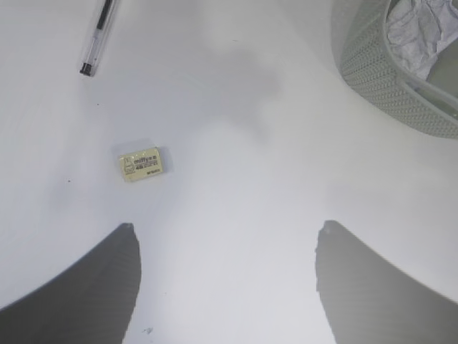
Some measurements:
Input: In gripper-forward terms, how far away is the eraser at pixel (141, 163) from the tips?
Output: 15.9 cm.
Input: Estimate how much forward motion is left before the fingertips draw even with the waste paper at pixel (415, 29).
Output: 20.7 cm.
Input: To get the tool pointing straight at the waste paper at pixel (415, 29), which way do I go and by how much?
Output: Right by 16.0 cm and up by 4.9 cm.
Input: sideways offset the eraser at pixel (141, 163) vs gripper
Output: Left by 6.7 cm.
